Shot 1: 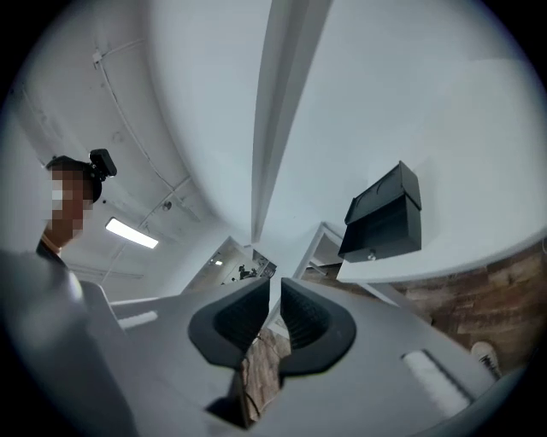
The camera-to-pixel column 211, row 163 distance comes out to 1.298 meters.
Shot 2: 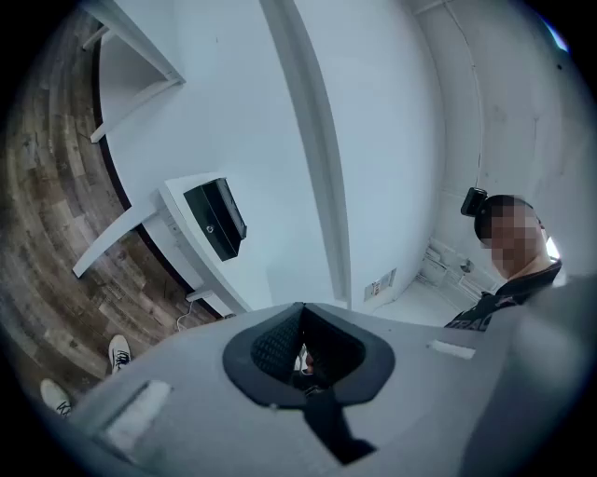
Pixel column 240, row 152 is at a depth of 0.695 meters.
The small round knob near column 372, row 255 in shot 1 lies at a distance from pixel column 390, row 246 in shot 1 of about 0.064 meters.
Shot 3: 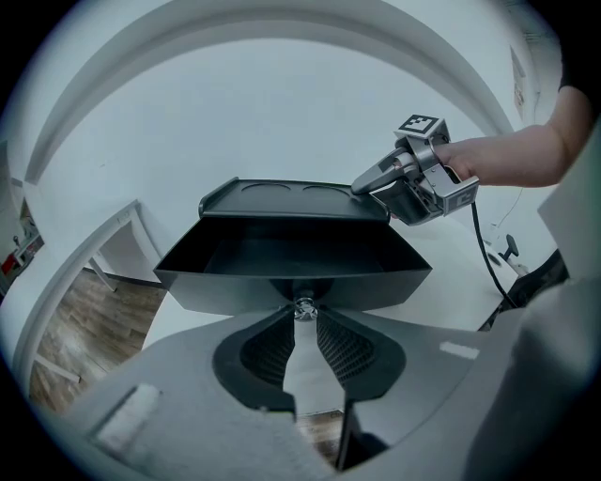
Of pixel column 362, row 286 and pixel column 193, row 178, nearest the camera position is pixel column 362, row 286.
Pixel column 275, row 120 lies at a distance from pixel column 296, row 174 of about 0.206 meters.
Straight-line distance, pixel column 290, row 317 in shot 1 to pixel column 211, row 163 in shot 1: 1.558 meters.
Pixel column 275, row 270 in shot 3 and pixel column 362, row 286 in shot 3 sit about 0.095 meters from each other.
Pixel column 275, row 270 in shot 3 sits 0.159 meters from the camera.
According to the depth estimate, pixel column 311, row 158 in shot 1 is 0.766 meters from the camera.
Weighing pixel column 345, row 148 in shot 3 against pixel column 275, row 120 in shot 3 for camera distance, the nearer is pixel column 275, row 120 in shot 3.
